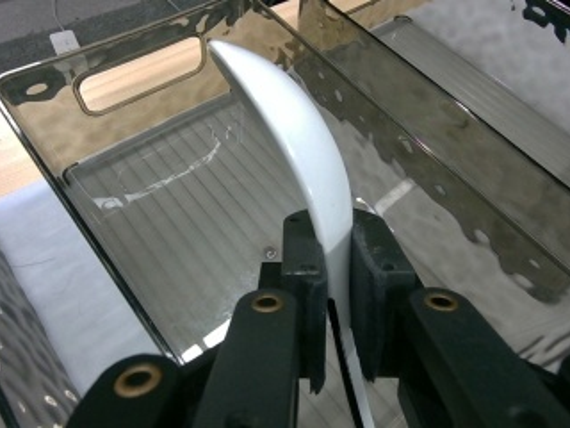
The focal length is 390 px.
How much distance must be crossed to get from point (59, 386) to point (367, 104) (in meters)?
0.203

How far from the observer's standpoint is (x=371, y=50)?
23.9 cm

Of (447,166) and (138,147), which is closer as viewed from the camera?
(447,166)

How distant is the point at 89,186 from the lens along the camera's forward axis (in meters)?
0.248

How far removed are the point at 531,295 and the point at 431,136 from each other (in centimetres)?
10.6

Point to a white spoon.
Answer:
[296, 141]

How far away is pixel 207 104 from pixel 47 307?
17.1cm

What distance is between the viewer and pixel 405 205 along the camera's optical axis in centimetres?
24.7

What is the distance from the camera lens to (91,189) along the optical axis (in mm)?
248

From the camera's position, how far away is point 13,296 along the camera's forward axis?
19.5cm

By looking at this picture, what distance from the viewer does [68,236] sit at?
0.235 m

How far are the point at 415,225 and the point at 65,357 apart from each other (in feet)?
0.687

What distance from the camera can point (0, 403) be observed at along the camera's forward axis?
0.124m

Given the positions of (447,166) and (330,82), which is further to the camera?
(330,82)

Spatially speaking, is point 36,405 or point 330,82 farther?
point 330,82

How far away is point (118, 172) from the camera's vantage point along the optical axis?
0.256m

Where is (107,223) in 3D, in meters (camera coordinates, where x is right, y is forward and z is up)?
(-0.107, 0.237, -0.006)

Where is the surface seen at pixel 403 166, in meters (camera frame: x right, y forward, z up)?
(0.066, 0.212, 0.026)
